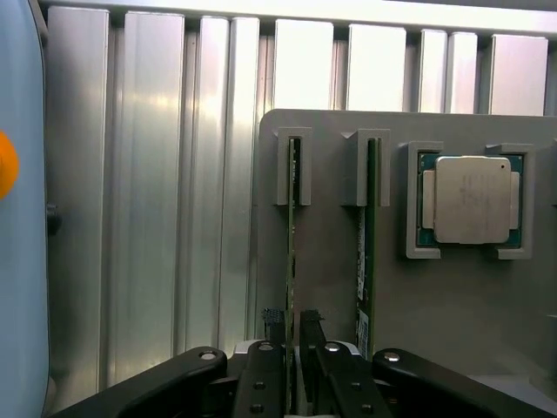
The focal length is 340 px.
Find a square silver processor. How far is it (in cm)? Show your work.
Position in the image: (473, 185)
Opposite edges: (471, 243), (473, 156)
Span in the image = sqrt((473 - 471)**2 + (243 - 156)**2) = 87 px
Real span ~ 4.3 cm
Depth = focal length * real span / span in the image = 340 * 4.3 / 87 = 16.8 cm
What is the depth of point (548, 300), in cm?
18.4
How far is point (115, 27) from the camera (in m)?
0.183
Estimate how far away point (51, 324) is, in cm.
18.2
